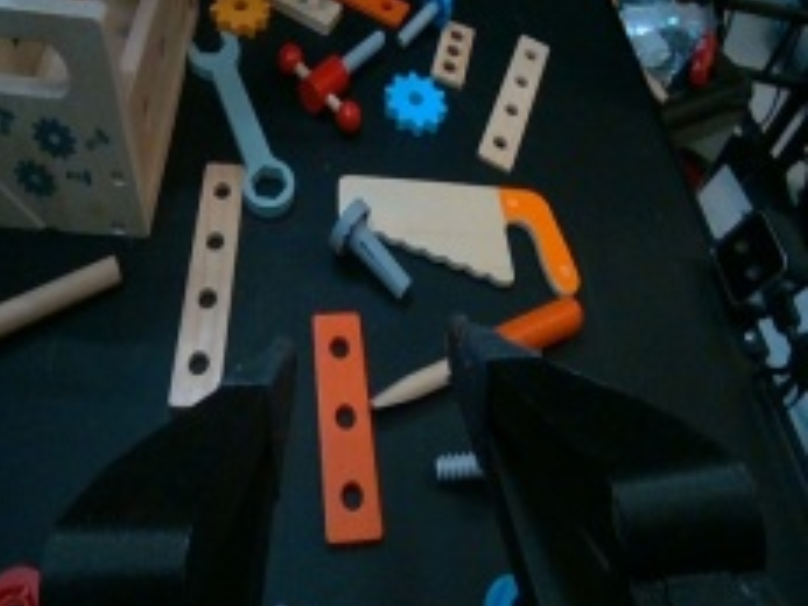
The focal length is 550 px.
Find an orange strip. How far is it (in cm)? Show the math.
Location: (351, 506)
Edges: (321, 430), (370, 426)
Span in the image = √((370 − 321)² + (430 − 426)²) = 49 px
Real span ≈ 2.8 cm
Depth = focal length × real span / span in the image = 550 × 2.8 / 49 = 31.4 cm
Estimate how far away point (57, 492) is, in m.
0.29
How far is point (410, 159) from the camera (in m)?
0.43
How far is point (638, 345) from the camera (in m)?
0.37
